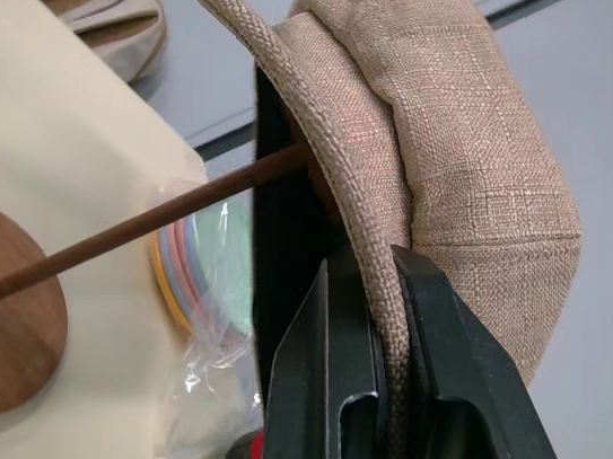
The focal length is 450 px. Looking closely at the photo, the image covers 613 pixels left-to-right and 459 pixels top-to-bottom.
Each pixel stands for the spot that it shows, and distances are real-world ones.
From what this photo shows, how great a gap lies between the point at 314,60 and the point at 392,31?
0.024m

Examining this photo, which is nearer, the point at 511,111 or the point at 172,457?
the point at 511,111

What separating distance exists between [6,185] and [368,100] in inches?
14.41

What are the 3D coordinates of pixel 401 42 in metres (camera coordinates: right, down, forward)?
(0.026, -0.052, 0.124)

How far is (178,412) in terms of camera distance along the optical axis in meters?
0.437

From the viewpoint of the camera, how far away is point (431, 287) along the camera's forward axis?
0.233ft

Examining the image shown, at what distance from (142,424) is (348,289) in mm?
394

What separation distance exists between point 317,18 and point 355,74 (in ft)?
0.101

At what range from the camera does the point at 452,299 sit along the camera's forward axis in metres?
0.068

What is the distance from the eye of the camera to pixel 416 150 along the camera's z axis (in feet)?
0.362

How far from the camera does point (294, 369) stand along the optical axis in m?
0.061

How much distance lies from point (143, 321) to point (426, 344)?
441mm

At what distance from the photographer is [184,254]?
0.476m

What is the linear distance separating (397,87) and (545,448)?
88mm

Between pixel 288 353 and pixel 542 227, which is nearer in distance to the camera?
pixel 288 353

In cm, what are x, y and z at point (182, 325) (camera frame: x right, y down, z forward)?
(-13.5, 10.5, 48.7)

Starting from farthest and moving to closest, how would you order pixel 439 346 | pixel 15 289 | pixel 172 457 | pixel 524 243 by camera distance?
pixel 172 457
pixel 15 289
pixel 524 243
pixel 439 346

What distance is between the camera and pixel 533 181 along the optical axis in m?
0.108

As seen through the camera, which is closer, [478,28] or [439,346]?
[439,346]

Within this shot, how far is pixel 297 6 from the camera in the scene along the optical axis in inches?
5.87

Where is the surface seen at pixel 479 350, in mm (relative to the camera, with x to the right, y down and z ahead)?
(24, 17, 61)

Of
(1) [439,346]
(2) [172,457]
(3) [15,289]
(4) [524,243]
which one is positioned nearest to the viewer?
(1) [439,346]

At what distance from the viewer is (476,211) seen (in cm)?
10.2
